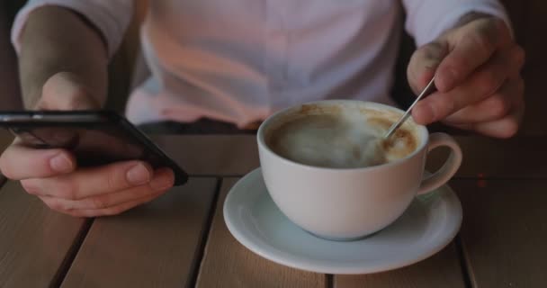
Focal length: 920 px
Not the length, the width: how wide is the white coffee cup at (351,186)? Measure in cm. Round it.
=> 12 cm
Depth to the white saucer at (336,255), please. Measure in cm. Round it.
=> 58 cm
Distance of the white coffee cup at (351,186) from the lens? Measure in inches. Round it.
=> 22 in
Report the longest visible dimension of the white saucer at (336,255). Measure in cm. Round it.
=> 15 cm
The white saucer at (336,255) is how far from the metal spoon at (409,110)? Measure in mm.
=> 111 mm
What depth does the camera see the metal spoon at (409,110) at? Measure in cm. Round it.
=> 61 cm
